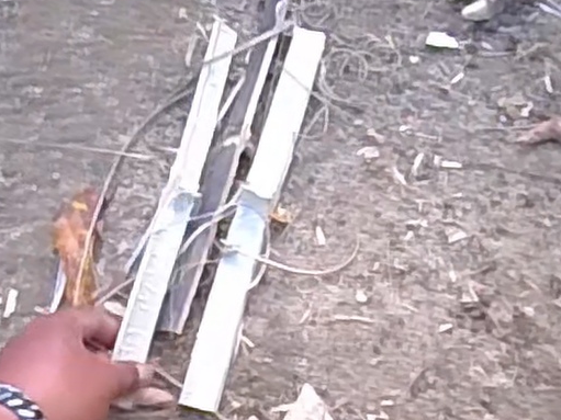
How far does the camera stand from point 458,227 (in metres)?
0.618

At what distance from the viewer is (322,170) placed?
0.641 meters

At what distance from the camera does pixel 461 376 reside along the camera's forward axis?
1.893 feet

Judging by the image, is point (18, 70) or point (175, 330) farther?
point (18, 70)

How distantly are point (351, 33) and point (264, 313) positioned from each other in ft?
0.834

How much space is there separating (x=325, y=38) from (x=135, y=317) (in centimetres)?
28.4

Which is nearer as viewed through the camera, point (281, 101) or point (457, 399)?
point (457, 399)

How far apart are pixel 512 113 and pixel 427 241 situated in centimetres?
13.8

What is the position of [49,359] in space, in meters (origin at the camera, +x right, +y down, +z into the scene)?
(-0.136, 0.088, 0.477)

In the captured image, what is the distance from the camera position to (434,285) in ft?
1.974

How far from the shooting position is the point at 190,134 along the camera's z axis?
0.626m

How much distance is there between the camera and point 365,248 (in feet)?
2.018

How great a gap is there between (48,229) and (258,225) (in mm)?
163

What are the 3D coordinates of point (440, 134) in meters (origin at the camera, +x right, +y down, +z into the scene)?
(0.132, -0.063, 0.653)

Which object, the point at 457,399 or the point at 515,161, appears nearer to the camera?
the point at 457,399

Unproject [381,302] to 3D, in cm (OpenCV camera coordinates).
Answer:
(7.6, 6.9, 59.7)

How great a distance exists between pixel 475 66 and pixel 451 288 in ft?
0.658

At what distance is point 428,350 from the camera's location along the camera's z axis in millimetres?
583

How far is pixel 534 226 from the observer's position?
0.619 metres

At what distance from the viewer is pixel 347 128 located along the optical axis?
0.654 m

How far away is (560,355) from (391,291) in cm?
13.3
